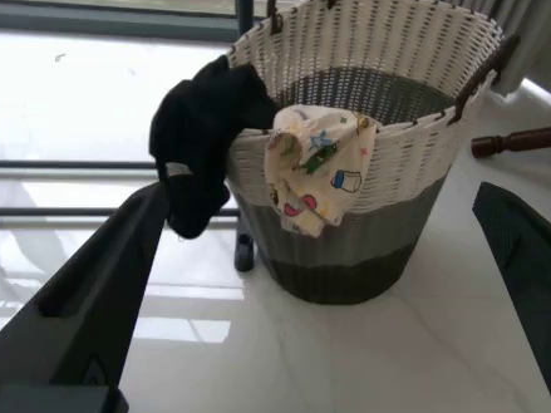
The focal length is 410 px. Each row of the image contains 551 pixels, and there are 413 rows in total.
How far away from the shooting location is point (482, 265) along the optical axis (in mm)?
895

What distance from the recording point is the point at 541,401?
726mm

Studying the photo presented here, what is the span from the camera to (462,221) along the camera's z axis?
96.7 cm

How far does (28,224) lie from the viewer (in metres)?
0.900

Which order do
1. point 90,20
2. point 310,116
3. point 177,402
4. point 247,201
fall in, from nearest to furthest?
point 310,116 < point 247,201 < point 177,402 < point 90,20

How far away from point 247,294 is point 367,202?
39.5cm

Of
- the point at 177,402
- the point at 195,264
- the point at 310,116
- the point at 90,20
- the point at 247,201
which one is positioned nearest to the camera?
the point at 310,116

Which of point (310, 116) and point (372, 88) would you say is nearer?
point (310, 116)

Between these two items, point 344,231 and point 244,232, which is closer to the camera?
point 344,231

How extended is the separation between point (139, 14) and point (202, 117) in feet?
3.804

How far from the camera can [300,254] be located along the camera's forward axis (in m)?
0.642

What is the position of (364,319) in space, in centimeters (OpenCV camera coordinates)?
(18.0, 22.7, 81.1)

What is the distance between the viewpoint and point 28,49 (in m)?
1.297

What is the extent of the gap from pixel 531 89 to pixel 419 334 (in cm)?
99.5

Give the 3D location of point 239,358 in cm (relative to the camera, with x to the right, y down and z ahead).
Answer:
(-6.6, 28.1, 75.4)

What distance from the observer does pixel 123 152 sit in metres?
1.053

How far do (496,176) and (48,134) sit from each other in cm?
118.8

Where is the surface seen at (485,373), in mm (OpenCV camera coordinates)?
(399, 318, 755)

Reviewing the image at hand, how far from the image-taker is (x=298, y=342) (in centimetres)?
77.8

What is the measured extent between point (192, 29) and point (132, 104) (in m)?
0.382

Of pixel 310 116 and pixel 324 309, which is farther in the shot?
pixel 324 309

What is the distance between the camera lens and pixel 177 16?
4.523 ft

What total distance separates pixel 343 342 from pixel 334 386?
8.3 centimetres
